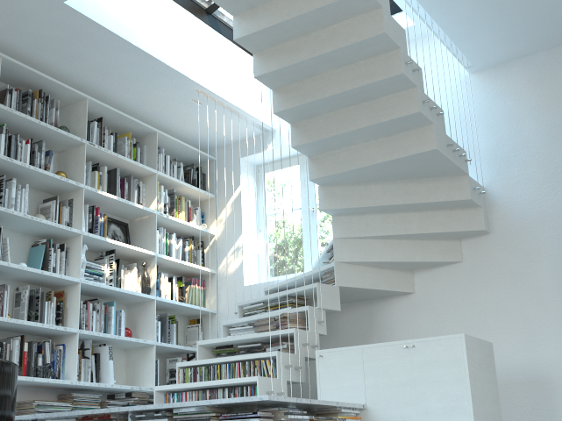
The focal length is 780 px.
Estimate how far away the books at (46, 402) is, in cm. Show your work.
Endpoints: (16, 402), (71, 402)
Real size ≈ 38.3 cm
Size in pixels = 71 - 16 = 55 px
Depth = focal length · real size / size in pixels = 780 · 38.3 / 55 = 543.2 cm
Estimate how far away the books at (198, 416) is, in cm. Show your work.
Endpoints: (173, 417), (219, 417)
Real size ≈ 24.9 cm
Size in pixels = 219 - 173 = 46 px
Depth = focal length · real size / size in pixels = 780 · 24.9 / 46 = 422.2 cm
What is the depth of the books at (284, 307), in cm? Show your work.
Endpoints: (269, 310), (302, 306)
Real size ≈ 25.1 cm
Size in pixels = √((302 - 269)² + (310 - 306)²) = 33 px
Depth = focal length · real size / size in pixels = 780 · 25.1 / 33 = 593.3 cm
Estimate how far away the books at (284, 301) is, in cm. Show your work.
Endpoints: (268, 304), (305, 299)
Real size ≈ 27.6 cm
Size in pixels = √((305 - 268)² + (304 - 299)²) = 37 px
Depth = focal length · real size / size in pixels = 780 · 27.6 / 37 = 581.8 cm
